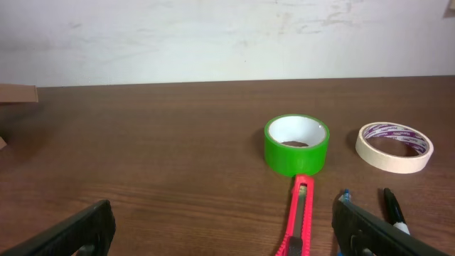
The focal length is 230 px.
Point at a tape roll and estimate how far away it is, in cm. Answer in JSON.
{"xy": [293, 160], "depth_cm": 30.7}
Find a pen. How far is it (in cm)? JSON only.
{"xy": [392, 206], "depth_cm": 26.1}
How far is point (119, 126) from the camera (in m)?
0.493
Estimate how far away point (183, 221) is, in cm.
28.3
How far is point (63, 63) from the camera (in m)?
0.692
